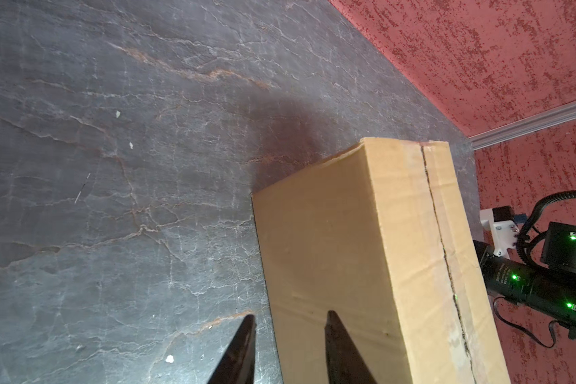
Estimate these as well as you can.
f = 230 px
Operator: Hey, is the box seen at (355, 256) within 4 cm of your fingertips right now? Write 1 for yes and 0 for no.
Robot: 0
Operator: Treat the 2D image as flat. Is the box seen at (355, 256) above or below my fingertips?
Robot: above
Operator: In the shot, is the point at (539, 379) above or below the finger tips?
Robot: below
